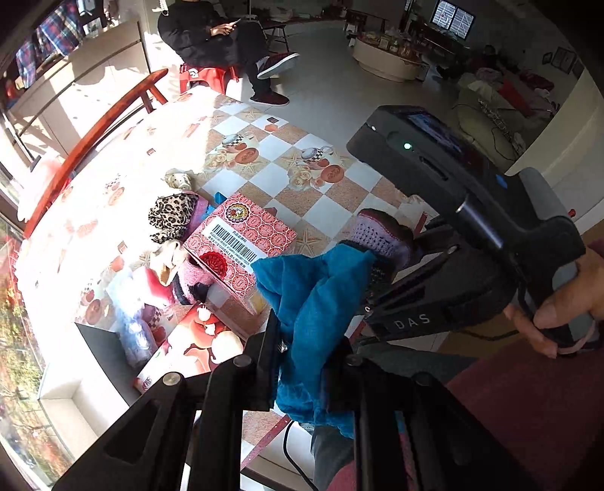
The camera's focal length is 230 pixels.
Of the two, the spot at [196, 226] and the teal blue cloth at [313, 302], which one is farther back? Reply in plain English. The spot at [196, 226] is further.
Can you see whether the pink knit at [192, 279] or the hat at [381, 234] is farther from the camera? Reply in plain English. I think the pink knit.
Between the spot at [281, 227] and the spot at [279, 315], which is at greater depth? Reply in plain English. It would be the spot at [281, 227].
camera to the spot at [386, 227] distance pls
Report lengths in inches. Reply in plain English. Approximately 6.5 inches.
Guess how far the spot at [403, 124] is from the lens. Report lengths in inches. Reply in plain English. Somewhere near 2.9 inches.
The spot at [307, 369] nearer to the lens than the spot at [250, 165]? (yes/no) Yes.
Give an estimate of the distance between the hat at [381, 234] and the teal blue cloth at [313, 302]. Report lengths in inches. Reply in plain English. The distance is about 4.2 inches.
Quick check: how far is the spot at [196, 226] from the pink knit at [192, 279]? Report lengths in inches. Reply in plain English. 3.6 inches
